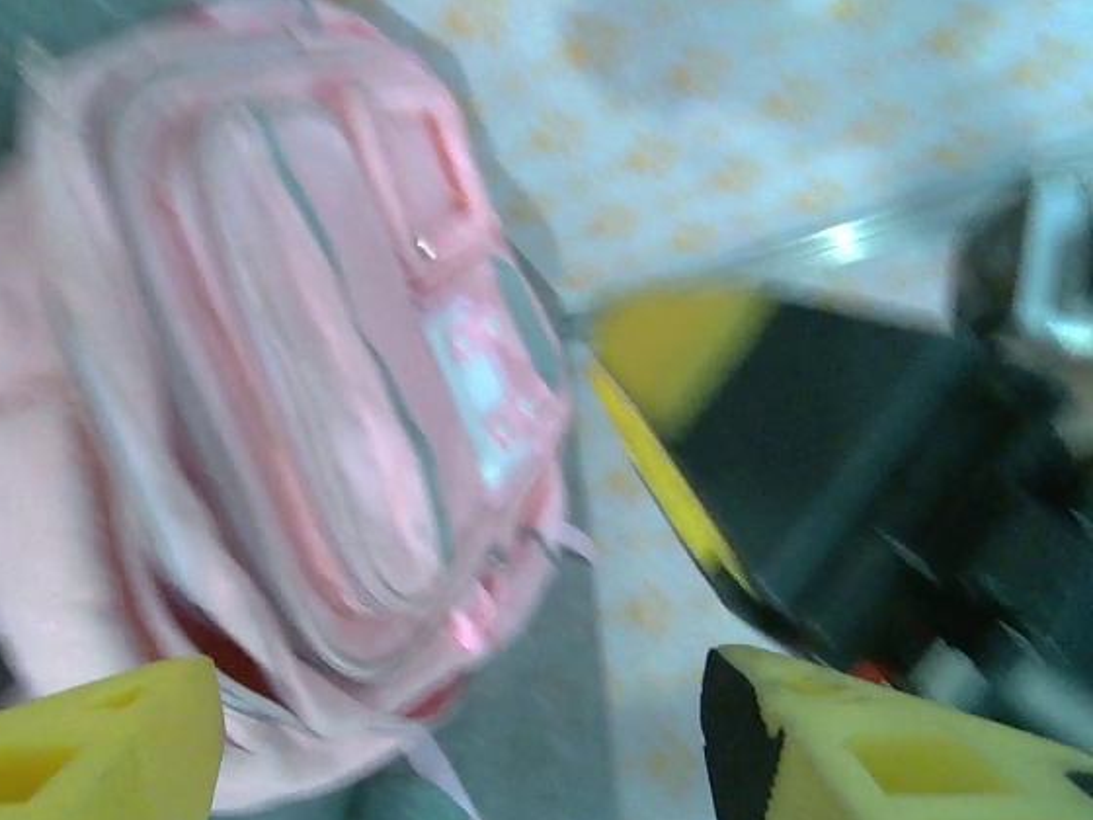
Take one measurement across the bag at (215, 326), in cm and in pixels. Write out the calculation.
Physical size: about 31.9 cm
Opposite edges: (108, 44), (381, 763)
Apparent size = sqrt((381 - 108)^2 + (763 - 44)^2) = 769 px
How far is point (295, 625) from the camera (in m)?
0.28
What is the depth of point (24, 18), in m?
0.32
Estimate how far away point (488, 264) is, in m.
0.52
